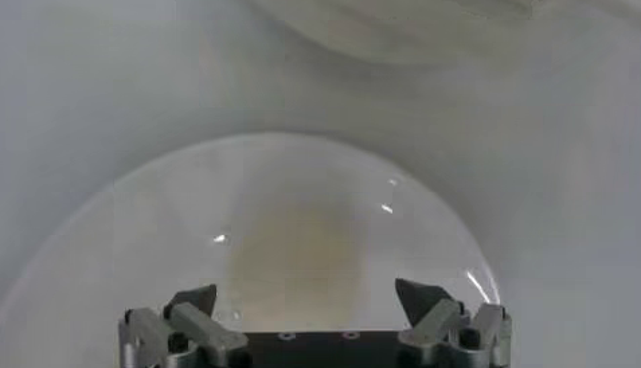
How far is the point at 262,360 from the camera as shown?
14.7cm

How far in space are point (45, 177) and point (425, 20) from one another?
9.86 inches

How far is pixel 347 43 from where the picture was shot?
281 mm

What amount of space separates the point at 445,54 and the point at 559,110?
0.100 m

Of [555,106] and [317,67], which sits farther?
[555,106]

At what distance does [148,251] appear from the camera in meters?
0.233

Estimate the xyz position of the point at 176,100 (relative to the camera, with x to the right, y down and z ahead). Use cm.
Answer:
(-8.3, -4.8, 25.0)

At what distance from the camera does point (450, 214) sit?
0.278 meters

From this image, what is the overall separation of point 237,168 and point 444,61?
0.161 m

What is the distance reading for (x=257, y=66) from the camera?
0.869 ft

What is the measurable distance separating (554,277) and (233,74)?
0.265 m

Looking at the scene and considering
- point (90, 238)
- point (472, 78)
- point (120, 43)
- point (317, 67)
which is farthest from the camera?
point (472, 78)

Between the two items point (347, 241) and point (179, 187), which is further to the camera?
point (347, 241)

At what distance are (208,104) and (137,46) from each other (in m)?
0.051

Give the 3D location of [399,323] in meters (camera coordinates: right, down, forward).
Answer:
(0.050, 0.088, 0.283)

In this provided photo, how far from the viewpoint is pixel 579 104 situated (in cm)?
34.0

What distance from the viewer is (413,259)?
28.2 cm

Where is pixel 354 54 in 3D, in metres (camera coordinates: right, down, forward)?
(0.021, -0.082, 0.283)

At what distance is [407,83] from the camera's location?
29.6cm

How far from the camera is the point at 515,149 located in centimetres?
32.1

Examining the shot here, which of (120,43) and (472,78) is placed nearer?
(120,43)

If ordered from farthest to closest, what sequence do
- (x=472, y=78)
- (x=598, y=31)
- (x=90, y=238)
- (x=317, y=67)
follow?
1. (x=598, y=31)
2. (x=472, y=78)
3. (x=317, y=67)
4. (x=90, y=238)

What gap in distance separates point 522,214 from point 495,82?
9.4 centimetres
